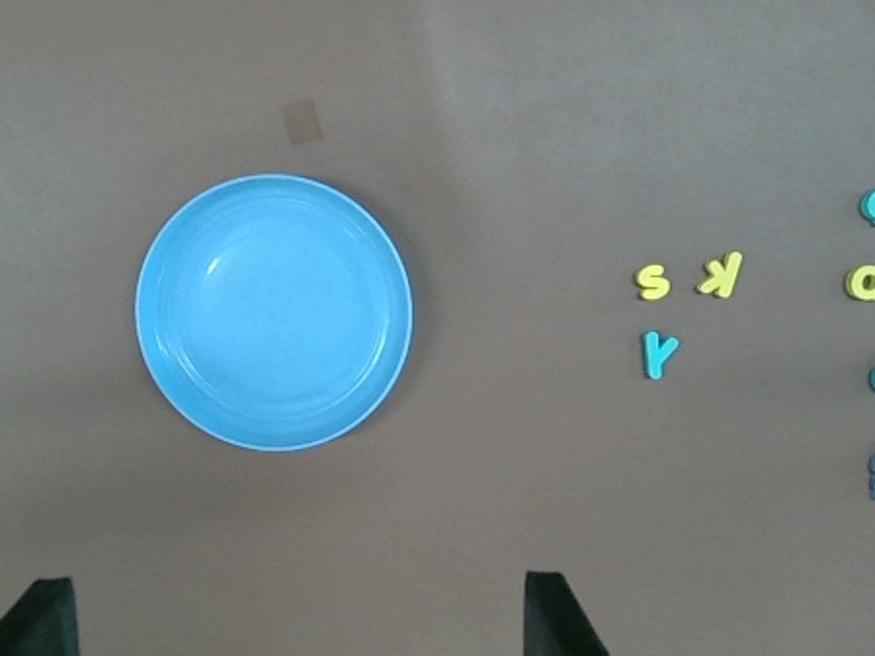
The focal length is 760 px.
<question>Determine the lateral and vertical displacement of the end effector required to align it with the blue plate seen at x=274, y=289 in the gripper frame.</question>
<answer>1.9 inches to the left; 1.5 inches up</answer>
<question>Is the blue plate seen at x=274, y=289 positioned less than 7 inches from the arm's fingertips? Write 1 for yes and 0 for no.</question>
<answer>0</answer>
